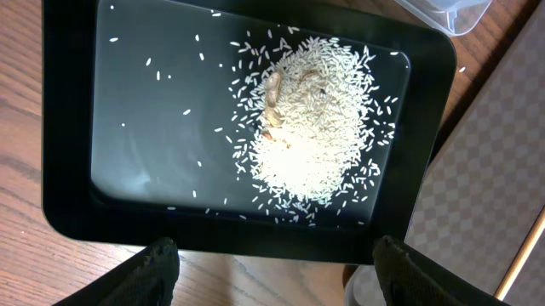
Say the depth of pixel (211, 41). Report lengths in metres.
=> 0.209 metres
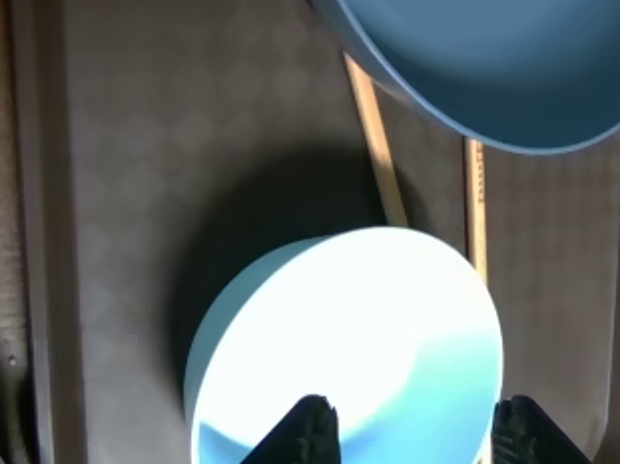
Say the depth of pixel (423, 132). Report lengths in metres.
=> 0.268 metres
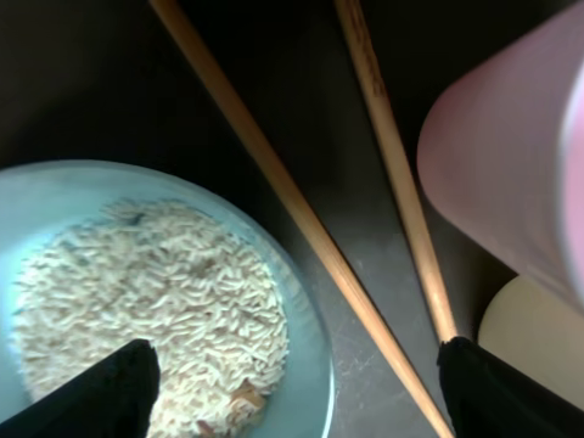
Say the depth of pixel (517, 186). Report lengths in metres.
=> 0.072 metres
